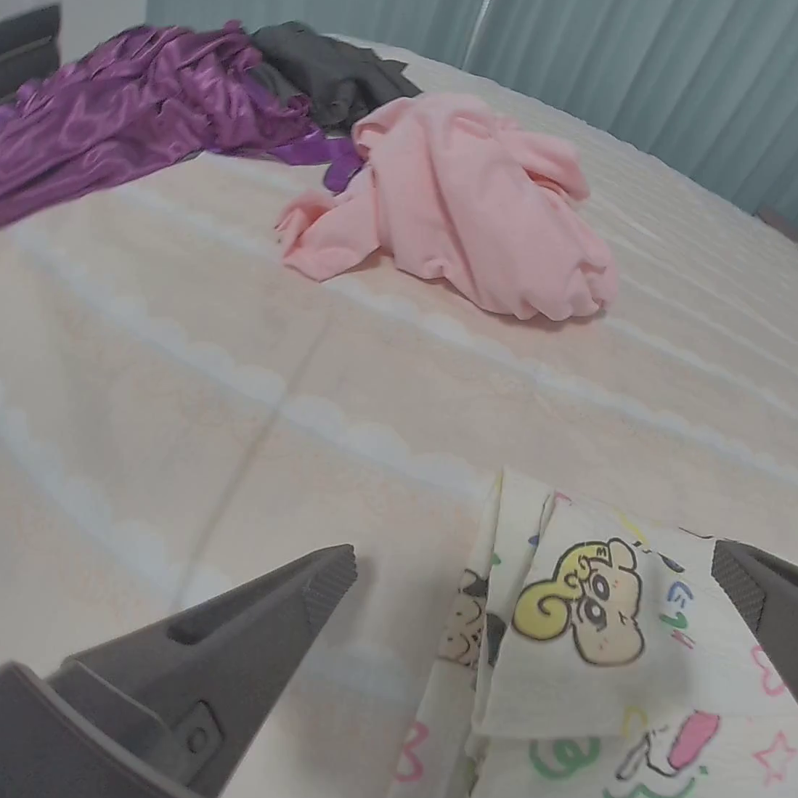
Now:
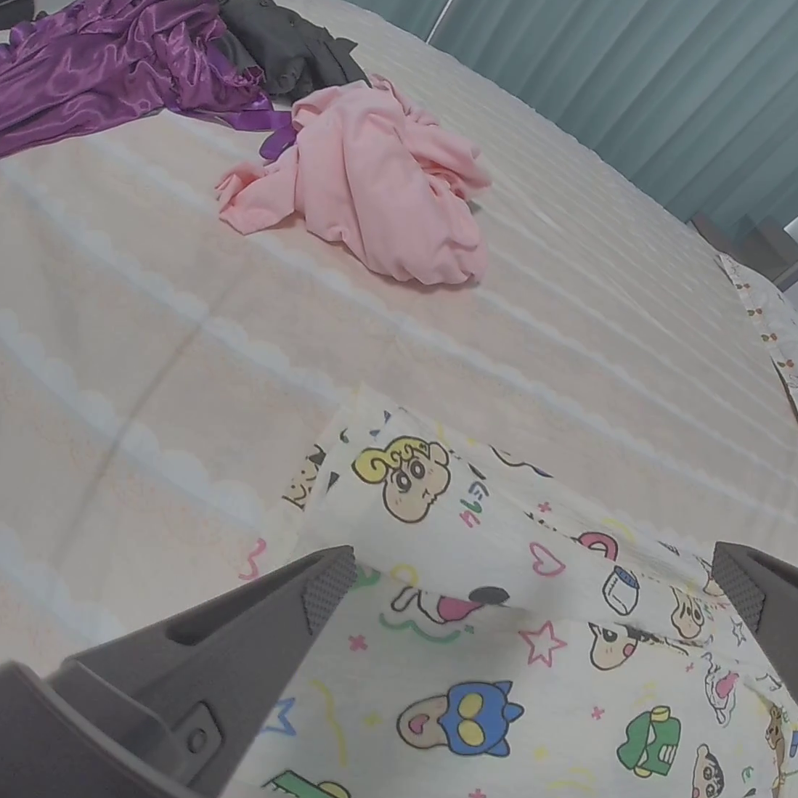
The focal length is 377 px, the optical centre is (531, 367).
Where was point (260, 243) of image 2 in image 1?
[341, 290]
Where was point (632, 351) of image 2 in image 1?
[770, 369]
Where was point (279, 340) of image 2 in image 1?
[390, 418]
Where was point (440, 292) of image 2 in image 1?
[569, 327]
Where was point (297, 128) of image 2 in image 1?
[362, 152]
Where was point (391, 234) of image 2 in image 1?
[510, 261]
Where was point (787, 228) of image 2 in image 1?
out of view
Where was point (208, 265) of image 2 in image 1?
[277, 325]
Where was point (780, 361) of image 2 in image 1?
out of view
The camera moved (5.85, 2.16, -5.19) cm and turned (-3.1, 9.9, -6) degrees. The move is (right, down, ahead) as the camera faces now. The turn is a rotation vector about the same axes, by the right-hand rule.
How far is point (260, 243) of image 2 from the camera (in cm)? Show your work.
Match in image 1: (341, 290)
Lens distortion: too large to triangulate
Estimated depth ~ 21.7 cm
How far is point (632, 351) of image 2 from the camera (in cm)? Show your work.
Match in image 1: (770, 369)
Lens distortion: too large to triangulate
Estimated depth ~ 41.9 cm
